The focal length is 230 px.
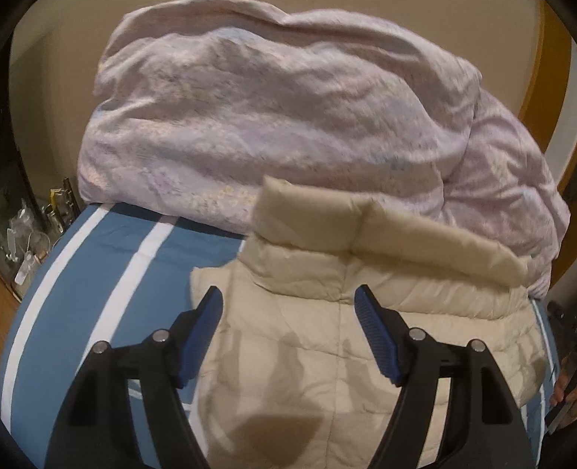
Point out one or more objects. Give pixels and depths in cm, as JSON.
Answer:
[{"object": "blue white-striped bedsheet", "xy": [104, 258], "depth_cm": 22.8}, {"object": "heaped lilac duvet", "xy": [275, 119], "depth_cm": 24.8}]

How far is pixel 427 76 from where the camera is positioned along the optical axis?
0.672 ft

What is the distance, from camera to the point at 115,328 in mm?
176

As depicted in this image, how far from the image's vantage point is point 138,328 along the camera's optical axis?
187 millimetres

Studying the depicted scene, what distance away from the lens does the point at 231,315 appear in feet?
0.562

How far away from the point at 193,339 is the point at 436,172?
34.0 cm

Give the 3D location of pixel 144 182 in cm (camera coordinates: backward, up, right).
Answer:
(-26.1, 7.0, -19.5)

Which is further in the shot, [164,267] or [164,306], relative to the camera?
[164,267]

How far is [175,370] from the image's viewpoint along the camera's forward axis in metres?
0.061

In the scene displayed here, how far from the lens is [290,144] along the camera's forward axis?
0.844ft

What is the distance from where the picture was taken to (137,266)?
237mm

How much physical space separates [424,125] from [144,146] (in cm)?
37.0

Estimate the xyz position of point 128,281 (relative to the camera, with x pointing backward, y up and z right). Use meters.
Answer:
(-0.220, -0.056, -0.189)

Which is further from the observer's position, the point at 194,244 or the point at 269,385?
the point at 194,244

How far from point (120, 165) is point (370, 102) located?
1.110 feet

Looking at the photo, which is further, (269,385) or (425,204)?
(425,204)

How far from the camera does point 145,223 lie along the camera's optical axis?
286 mm

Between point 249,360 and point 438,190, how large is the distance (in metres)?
0.349
